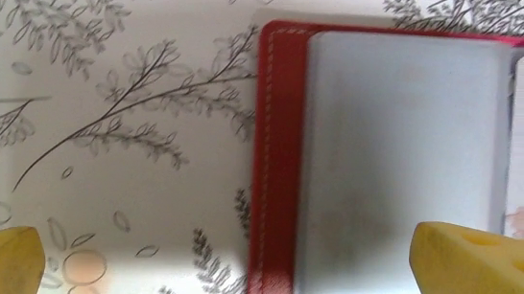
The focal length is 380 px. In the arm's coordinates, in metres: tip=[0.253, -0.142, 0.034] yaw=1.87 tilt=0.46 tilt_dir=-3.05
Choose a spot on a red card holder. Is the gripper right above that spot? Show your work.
Red card holder: at (284, 39)
Spot straight below the gripper: (219, 214)
Offset right in the picture ≈ 0.021 m
Offset up in the picture ≈ 0.053 m
Picture right, in the arm's axes = (cos(yaw), sin(yaw)) = (cos(1.87), sin(1.87)) = (-0.295, 0.956)
Picture up, in the arm's axes = (-sin(yaw), cos(yaw)) = (-0.956, -0.295)
Move = offset right * picture right + offset up * picture up = 0.021 * (-0.295, 0.956) + 0.053 * (-0.956, -0.295) = (-0.057, 0.004) m
Target = tip + move = (0.253, -0.142) + (-0.057, 0.004) = (0.196, -0.138) m
Distance to move = sqrt((-0.057)^2 + 0.004^2) = 0.057 m
Lined up (within 0.02 m)? 0.057 >= 0.02, so no
